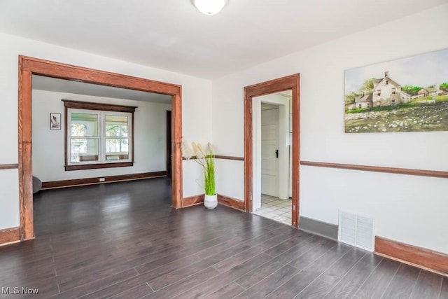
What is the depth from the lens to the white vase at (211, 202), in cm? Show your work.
Edges: (210, 195), (210, 209)
Physical size across the view ≈ 26.0 cm
Apparent size = 209 − 195 = 14 px
Focal length ≈ 230 px
Depth = focal length × physical size / apparent size = 230 × 26.0 / 14 = 427.1 cm
